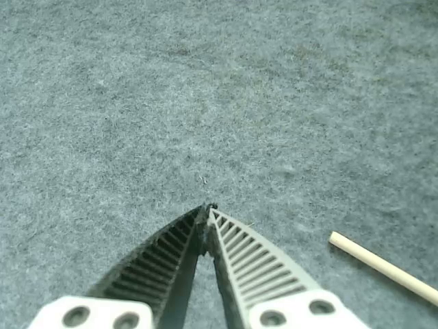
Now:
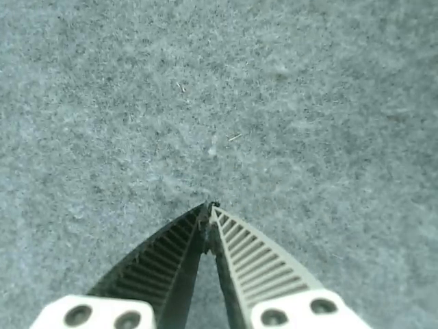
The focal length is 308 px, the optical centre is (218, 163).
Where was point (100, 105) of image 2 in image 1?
[131, 191]
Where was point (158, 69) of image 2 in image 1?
[183, 163]
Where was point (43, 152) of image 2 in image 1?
[77, 231]
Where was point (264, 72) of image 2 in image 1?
[272, 169]
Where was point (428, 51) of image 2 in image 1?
[413, 156]
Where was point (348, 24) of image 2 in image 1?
[342, 133]
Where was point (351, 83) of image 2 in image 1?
[347, 181]
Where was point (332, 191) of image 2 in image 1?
[336, 279]
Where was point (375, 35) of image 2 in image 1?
[365, 142]
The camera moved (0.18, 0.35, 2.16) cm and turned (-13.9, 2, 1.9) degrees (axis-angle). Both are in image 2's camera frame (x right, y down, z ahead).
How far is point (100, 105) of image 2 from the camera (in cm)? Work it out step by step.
Same point in image 1: (131, 191)
Lens distortion: small
With the camera's turn undone = (131, 191) rotated by (13.9, -2, -1.9) degrees = (118, 119)
Shift in x = 118 − 100 = 18 px
Pixels from centre = 118 − 218 = -100 px
Depth = (focal length × move right − pixels from centre × move ahead) ÷ shift = (308 × 0.18 − (-100) × 2.16) ÷ 18 = (55.44 − (-216)) ÷ 18 = 271.44 ÷ 18 = 15.1 cm
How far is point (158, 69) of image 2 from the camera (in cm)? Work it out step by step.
Same point in image 1: (183, 163)
Lens distortion: small
With the camera's turn undone = (183, 163) rotated by (13.9, -2, -1.9) degrees = (170, 88)
Shift in y = 88 − 69 = 19 px
Pixels from centre = 88 − 163 = -75 px
Depth = (focal length × move down − pixels from centre × move ahead) ÷ shift = (308 × 0.35 − (-75) × 2.16) ÷ 19 = (107.8 − (-162)) ÷ 19 = 269.8 ÷ 19 = 14.2 cm
